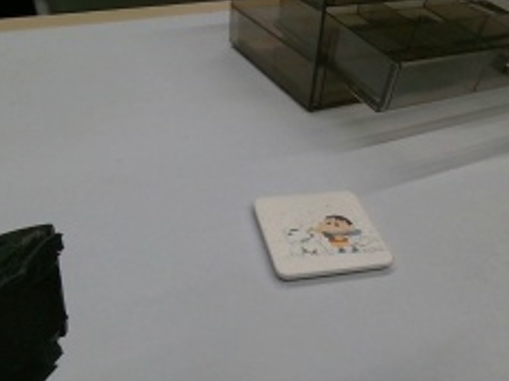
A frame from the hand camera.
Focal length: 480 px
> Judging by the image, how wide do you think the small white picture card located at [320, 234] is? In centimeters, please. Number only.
5.7
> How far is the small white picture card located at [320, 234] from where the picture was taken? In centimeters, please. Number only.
23.6
